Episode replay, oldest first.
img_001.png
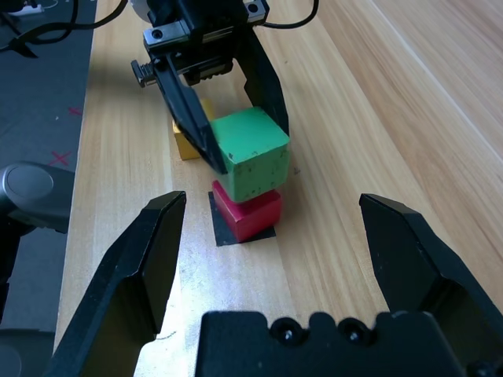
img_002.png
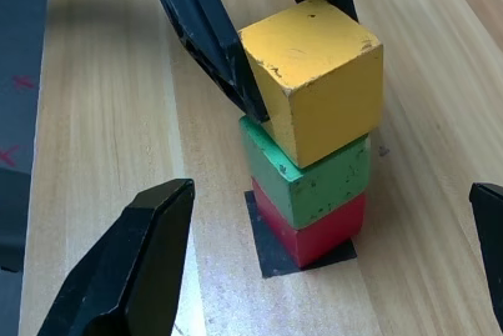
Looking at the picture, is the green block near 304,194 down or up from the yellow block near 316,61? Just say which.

Down.

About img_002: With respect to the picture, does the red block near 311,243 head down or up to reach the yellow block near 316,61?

Up.

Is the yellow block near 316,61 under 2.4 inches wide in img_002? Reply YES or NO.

YES.

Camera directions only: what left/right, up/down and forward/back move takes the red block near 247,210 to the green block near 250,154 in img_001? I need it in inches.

Right 0.1 inches, up 1.4 inches, back 1.6 inches.

